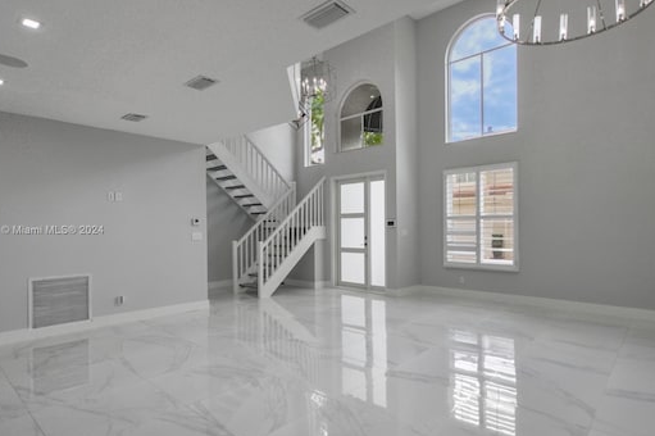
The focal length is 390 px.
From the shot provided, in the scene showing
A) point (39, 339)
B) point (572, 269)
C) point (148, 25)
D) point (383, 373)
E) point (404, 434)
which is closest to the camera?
point (404, 434)

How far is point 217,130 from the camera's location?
5680 mm

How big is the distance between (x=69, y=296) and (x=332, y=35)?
15.5ft

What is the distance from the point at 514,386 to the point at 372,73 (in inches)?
262

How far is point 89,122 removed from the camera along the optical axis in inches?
208

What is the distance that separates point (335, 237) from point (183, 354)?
484 centimetres

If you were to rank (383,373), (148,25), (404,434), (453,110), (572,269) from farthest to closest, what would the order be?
(453,110), (572,269), (383,373), (148,25), (404,434)

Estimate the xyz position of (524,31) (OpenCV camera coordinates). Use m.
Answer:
(3.41, -3.20, 6.59)

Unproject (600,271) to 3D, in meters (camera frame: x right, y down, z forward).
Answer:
(4.10, 0.80, 5.56)

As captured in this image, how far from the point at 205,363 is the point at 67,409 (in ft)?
3.81

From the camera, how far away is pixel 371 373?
3.44 m

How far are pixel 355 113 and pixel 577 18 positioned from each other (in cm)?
430

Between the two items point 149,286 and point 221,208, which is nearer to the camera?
point 149,286

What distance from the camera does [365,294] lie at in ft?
24.9

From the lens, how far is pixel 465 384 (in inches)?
124

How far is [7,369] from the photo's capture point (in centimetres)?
384

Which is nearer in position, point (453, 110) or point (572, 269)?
point (572, 269)

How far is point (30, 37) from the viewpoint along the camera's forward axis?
9.89ft

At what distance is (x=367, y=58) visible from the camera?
26.9 feet

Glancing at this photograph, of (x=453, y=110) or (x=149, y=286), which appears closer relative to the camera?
(x=149, y=286)

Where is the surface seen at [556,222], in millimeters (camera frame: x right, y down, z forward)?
(3697, 73, 6024)

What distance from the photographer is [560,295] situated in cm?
592

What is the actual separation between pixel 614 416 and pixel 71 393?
4123mm
